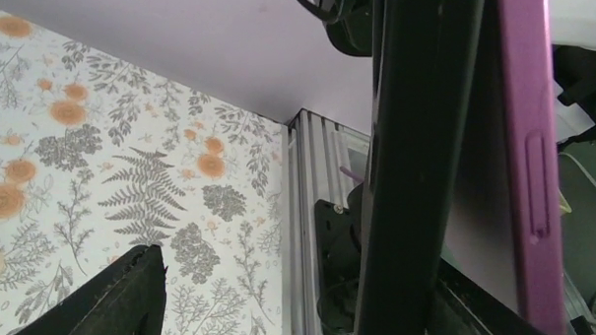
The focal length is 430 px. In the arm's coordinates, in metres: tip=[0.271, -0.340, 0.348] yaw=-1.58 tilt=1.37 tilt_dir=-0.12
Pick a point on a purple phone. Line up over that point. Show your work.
Purple phone: pixel (502, 229)
Spot straight below the gripper: (281, 268)
Offset right in the picture ≈ 0.025 m
Offset up in the picture ≈ -0.007 m (measured in the arm's xy plane; from this camera angle, the point appears above the landing spot)
Picture right, in the arm's axes = (cos(yaw), sin(yaw)) = (cos(-1.58), sin(-1.58)) = (-0.009, -1.000)
Picture up, in the arm's axes = (-sin(yaw), cos(yaw)) = (1.000, -0.009)
Move = offset right × picture right + offset up × picture up = 0.025 × (-0.009, -1.000) + (-0.007) × (1.000, -0.009) = (-0.007, -0.025) m
New position = tip + move = (0.271, -0.340) + (-0.007, -0.025) = (0.264, -0.365) m
Length of the move = √((-0.007)² + (-0.025)²) = 0.026 m
Already lined up (within 0.02 m)? 0.026 ≥ 0.02, so no
